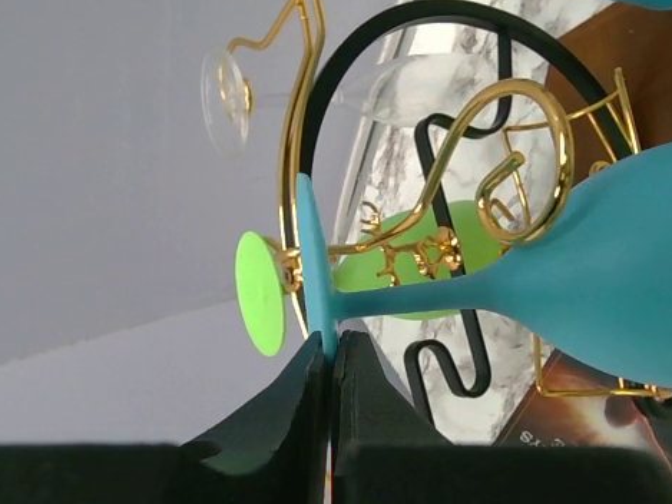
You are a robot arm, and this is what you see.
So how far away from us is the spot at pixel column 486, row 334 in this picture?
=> 22.5 inches
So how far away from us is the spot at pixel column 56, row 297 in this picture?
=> 26.1 inches
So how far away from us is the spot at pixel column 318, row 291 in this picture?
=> 5.6 inches
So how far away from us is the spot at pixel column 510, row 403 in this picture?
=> 21.9 inches
